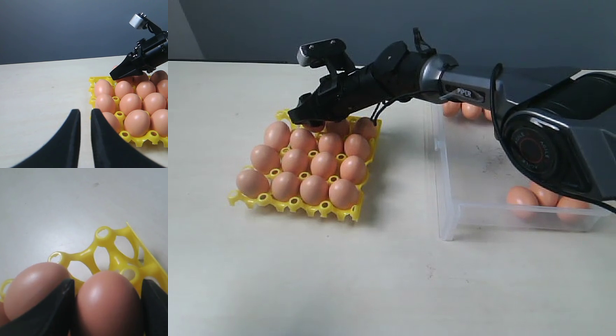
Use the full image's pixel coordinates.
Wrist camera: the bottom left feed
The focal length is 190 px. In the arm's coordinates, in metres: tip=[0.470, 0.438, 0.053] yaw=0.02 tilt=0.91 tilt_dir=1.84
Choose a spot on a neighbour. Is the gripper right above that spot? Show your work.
Neighbour: at (34, 289)
Spot straight below the gripper: (109, 292)
Gap right in the picture: about -0.052 m
Gap up in the picture: about 0.004 m
Picture right, in the arm's axes = (cos(yaw), sin(yaw)) = (cos(0.02), sin(0.02)) = (1.000, 0.020)
Picture up, in the arm's axes = (-sin(yaw), cos(yaw)) = (-0.020, 1.000)
Move = gap right * picture right + gap up * picture up = -0.052 * (1.000, 0.020) + 0.004 * (-0.020, 1.000) = (-0.052, 0.003) m
New position = tip + move = (0.470, 0.438) + (-0.052, 0.003) = (0.418, 0.441) m
Length of the move = sqrt((-0.052)^2 + 0.003^2) = 0.052 m
Lined up (within 0.02 m)? 0.052 >= 0.02, so no
